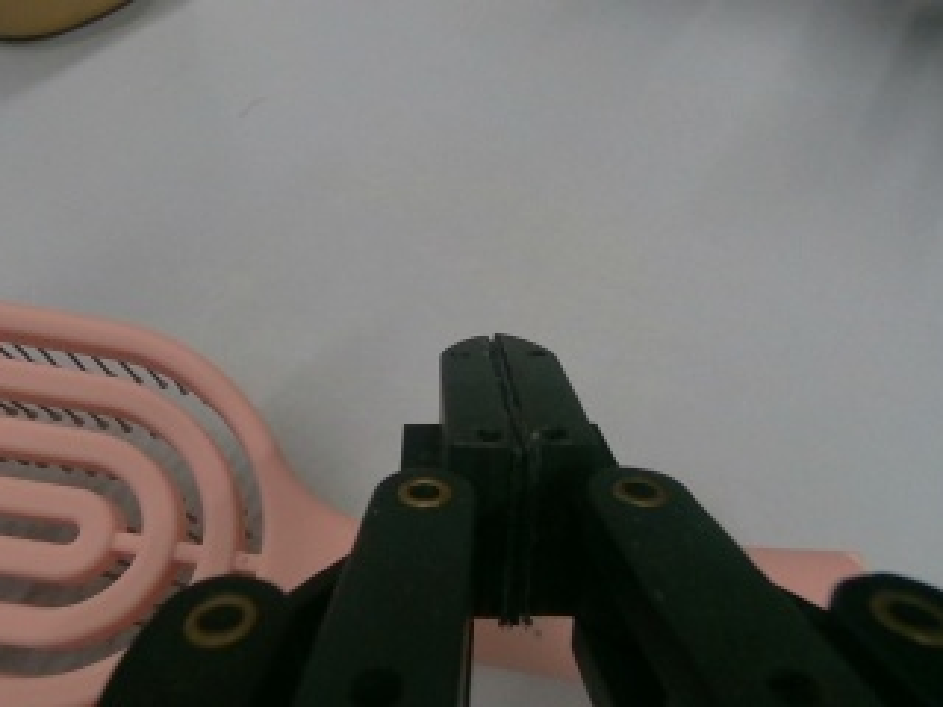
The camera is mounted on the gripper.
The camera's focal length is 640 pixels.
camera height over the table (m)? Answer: 0.139m
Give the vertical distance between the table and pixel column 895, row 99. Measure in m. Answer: 0.000m
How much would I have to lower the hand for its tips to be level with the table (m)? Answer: 0.041m
